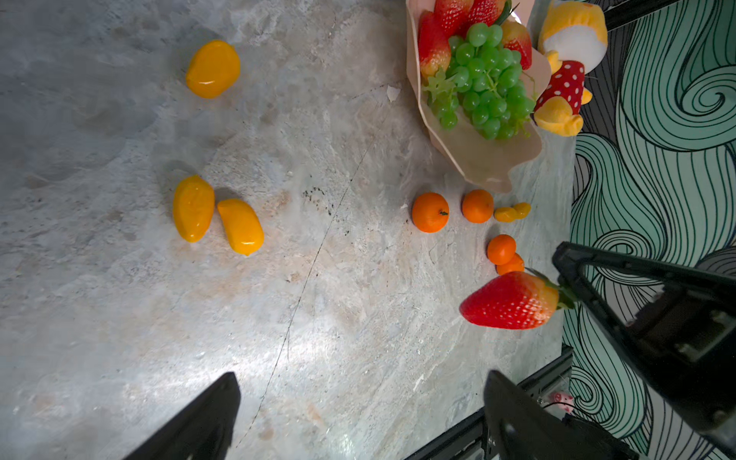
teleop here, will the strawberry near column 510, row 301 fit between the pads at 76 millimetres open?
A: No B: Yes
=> B
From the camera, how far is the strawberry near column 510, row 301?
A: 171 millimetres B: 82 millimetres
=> A
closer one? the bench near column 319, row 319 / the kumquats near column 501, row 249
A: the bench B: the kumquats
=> A
